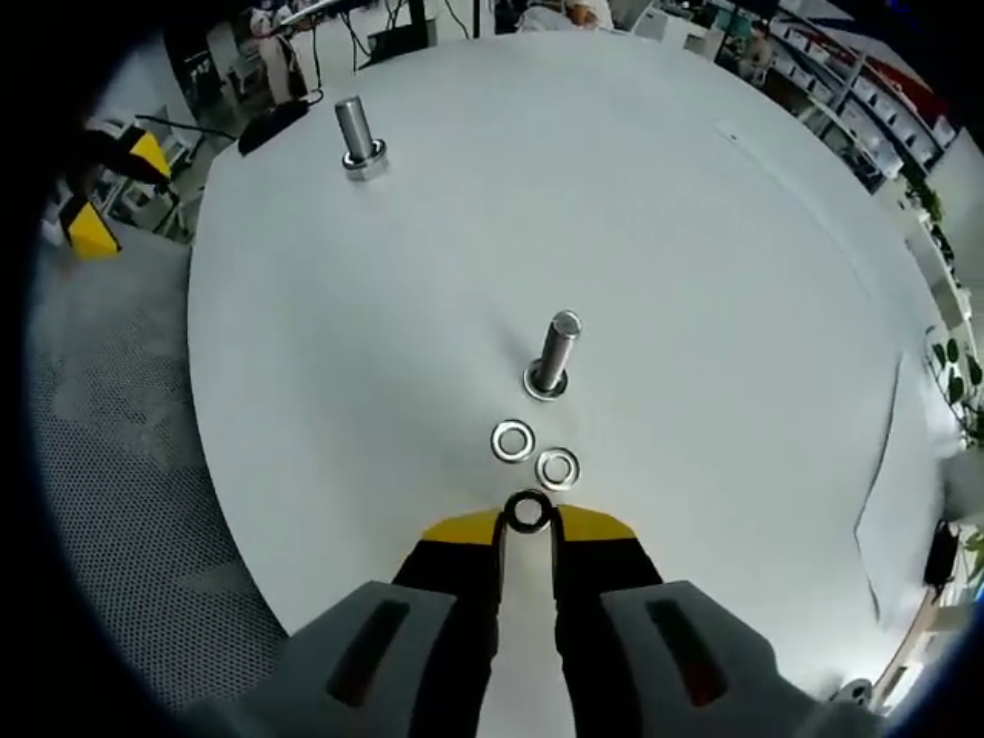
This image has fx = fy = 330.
[request] Do you know how wide the washer near (x=508, y=426) is? Answer in a sentence.
[reply] The real-world width of the washer near (x=508, y=426) is close to 1.9 cm.
[request] Find the distance between the washer near (x=508, y=426) and the camera. Answer in a sentence.
[reply] The z-distance from the camera to the washer near (x=508, y=426) is 14.3 cm.
